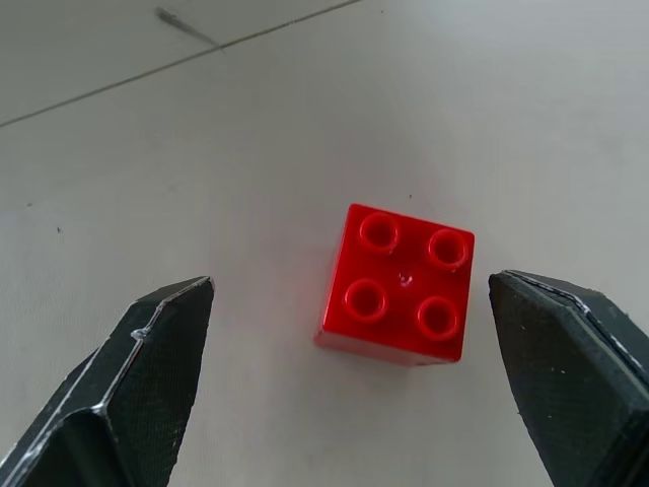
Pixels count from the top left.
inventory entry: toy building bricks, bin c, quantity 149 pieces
<question>Camera distance of point <110, 277>? Use a full sentence.</question>
<answer>From the lens, point <110, 277> is about 11.7 centimeters away.</answer>
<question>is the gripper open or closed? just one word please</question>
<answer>open</answer>
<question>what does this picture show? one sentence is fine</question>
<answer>a red toy building brick with four round studs sits on a pale surface between two dark gripper fingers.</answer>
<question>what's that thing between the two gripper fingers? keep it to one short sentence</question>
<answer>it's a red toy building brick.</answer>
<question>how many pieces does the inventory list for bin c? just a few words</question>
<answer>149 pieces</answer>
